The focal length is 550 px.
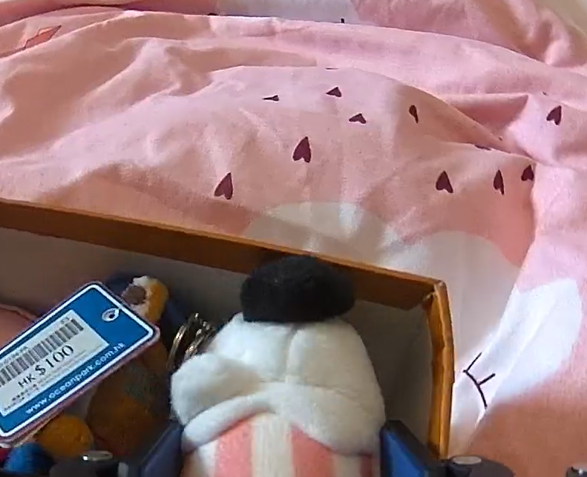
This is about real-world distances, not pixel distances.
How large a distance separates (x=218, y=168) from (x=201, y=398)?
0.582ft

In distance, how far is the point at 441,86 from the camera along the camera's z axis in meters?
0.38

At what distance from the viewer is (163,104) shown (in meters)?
0.35

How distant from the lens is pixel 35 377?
155 mm

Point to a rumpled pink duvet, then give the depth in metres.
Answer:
(365,97), 0.337 metres

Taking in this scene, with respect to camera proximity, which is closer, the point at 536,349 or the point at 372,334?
the point at 372,334

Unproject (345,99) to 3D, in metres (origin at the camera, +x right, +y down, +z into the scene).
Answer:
(0.032, -0.086, 0.335)

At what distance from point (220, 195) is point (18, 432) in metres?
0.17

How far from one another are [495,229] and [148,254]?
19.1 centimetres

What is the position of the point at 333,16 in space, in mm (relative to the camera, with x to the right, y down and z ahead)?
(36, -201, 476)

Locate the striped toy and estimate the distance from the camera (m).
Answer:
(283, 432), 0.120 m

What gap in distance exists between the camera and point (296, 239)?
0.28 metres

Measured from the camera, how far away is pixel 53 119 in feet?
1.15

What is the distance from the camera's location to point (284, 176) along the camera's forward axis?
0.961 feet

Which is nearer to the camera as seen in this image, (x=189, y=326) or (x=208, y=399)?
(x=208, y=399)

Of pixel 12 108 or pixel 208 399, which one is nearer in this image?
pixel 208 399

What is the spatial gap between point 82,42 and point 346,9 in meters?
0.23

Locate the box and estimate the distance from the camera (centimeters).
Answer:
[142, 239], 18.7 centimeters

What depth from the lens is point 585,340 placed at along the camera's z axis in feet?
0.66

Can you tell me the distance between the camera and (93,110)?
1.191 feet
